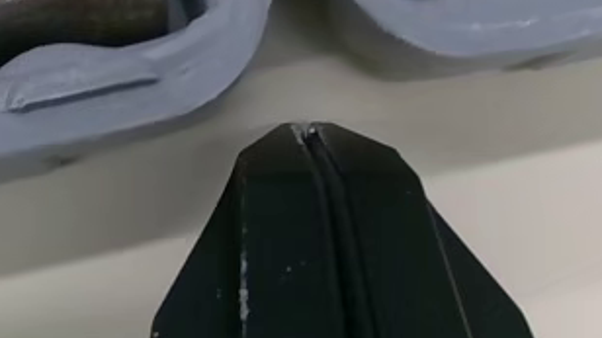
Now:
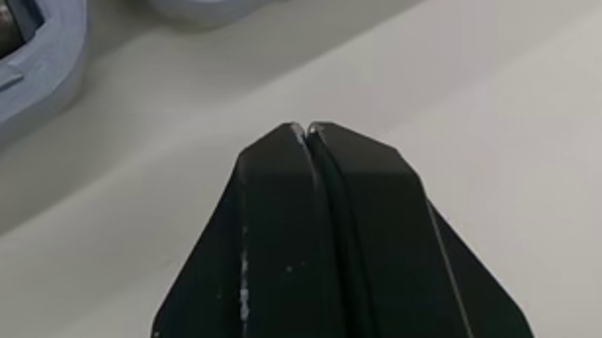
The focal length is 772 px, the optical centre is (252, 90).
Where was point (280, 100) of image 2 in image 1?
[470, 204]
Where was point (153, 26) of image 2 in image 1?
[322, 54]
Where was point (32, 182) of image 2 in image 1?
[118, 212]
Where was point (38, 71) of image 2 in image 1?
[181, 75]
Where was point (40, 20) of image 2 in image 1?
[200, 8]
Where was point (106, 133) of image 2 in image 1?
hidden
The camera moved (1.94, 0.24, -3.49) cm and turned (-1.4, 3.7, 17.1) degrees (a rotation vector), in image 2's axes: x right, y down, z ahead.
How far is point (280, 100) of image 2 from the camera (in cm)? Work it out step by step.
In image 1: (470, 204)
Lens distortion: small
With the camera's turn undone = (470, 204) rotated by (1.4, -3.7, -17.1) degrees = (438, 123)
Parallax in x = 438 - 280 = 158 px
Pixels from centre = 438 - 252 = 186 px
Depth = (focal length * move right - pixels from centre * move ahead) / parallax = (772 * 1.94 - 186 * (-3.49)) / 158 = (1497.68 - (-649.14)) / 158 = 2146.82 / 158 = 13.6 cm
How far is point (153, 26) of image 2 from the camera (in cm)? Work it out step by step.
In image 1: (322, 54)
Lens distortion: small
With the camera's turn undone = (322, 54) rotated by (1.4, -3.7, -17.1) degrees = (256, 24)
Parallax in x = 256 - 153 = 103 px
Pixels from centre = 256 - 252 = 4 px
Depth = (focal length * move right - pixels from centre * move ahead) / parallax = (772 * 1.94 - 4 * (-3.49)) / 103 = (1497.68 - (-13.96)) / 103 = 1511.64 / 103 = 14.7 cm
